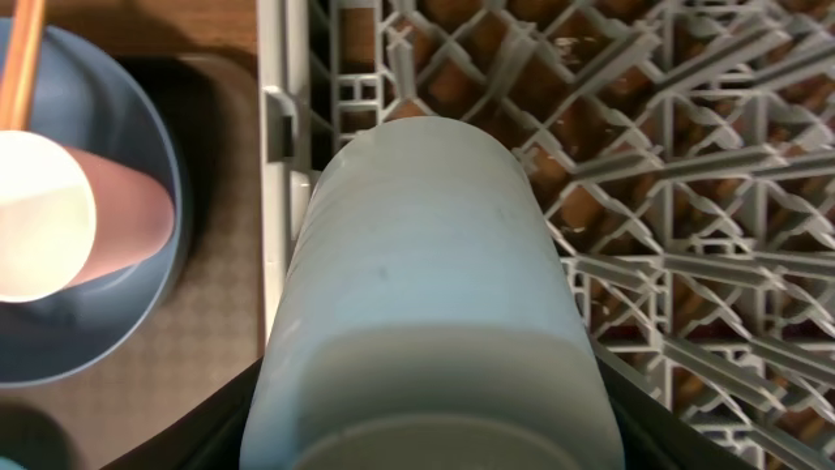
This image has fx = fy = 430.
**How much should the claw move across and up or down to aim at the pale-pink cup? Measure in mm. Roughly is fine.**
149 mm left / 2 mm up

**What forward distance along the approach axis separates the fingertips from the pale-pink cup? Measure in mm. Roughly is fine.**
104 mm

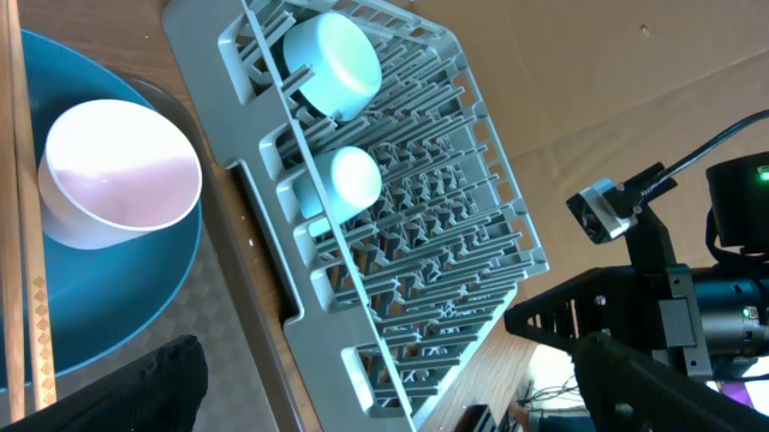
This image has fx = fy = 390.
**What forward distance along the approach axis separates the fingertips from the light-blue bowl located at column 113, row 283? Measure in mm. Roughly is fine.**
138 mm

